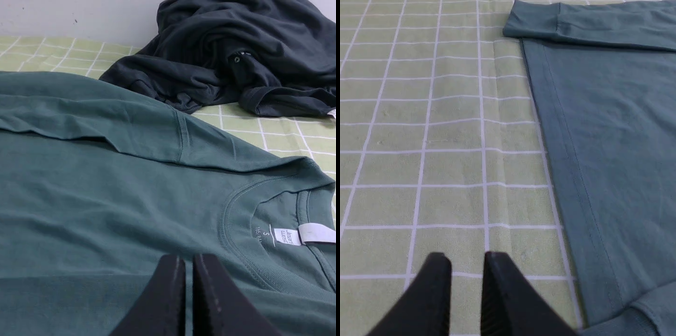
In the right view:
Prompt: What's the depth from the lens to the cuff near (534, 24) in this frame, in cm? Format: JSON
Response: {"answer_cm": 50.8}

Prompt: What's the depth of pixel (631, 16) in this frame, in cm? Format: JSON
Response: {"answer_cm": 53.1}

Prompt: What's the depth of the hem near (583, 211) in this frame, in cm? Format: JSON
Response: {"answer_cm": 30.3}

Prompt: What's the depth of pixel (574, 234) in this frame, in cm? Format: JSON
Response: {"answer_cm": 28.6}

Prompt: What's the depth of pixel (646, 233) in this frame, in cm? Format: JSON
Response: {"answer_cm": 29.1}

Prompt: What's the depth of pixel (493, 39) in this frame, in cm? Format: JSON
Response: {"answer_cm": 50.3}

